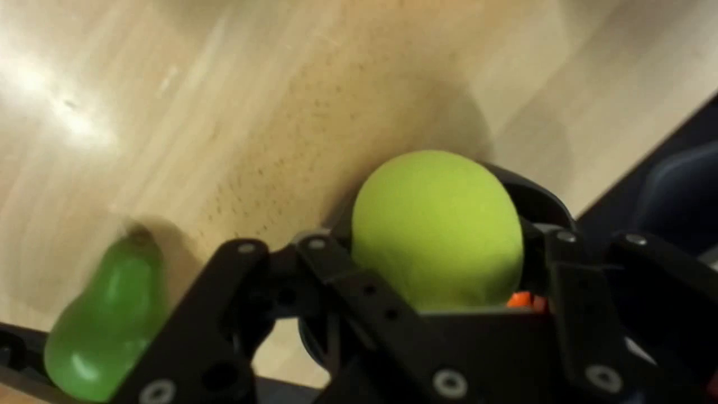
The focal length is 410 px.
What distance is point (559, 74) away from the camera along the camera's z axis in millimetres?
247

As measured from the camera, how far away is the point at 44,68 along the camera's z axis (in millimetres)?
183

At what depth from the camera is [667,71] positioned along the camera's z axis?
0.264 metres

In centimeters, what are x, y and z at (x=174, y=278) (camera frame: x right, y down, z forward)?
(-12.1, 4.8, 26.8)

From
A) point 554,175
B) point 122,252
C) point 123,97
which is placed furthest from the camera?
point 554,175

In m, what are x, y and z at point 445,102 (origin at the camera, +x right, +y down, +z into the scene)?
(0.050, -0.060, 0.241)

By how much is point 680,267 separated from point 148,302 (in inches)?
9.46

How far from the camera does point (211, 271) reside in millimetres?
109

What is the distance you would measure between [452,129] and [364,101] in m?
0.060

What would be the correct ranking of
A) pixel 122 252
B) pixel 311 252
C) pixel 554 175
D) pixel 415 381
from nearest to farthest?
pixel 415 381 → pixel 311 252 → pixel 122 252 → pixel 554 175

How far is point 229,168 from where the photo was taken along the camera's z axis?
0.232m

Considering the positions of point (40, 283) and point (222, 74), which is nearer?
point (222, 74)

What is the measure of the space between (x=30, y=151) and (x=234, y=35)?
0.383 feet

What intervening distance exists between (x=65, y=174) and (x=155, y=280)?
0.072 meters

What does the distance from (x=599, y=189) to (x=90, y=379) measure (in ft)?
1.159

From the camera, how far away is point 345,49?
0.689 feet

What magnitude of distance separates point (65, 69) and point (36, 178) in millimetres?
63

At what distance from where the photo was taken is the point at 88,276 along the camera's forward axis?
250 mm

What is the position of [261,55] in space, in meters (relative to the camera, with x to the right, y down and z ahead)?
(-0.049, -0.074, 0.202)

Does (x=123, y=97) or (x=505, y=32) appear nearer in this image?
(x=123, y=97)

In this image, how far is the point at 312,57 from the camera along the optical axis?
0.684ft

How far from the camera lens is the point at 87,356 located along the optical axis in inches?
8.41
